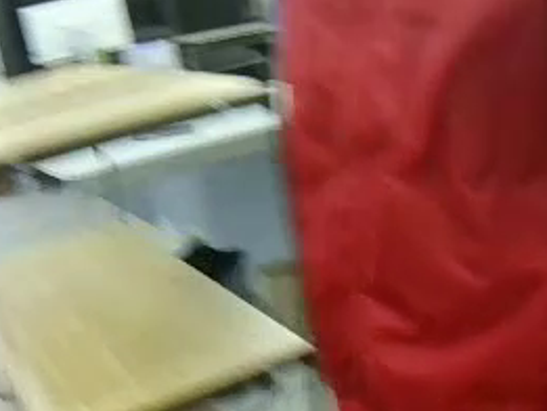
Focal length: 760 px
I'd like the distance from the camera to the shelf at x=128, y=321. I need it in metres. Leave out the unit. 0.605
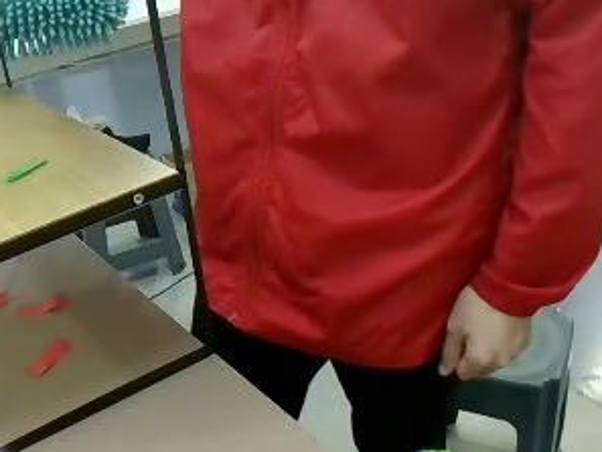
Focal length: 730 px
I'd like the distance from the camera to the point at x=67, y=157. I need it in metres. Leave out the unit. 0.556
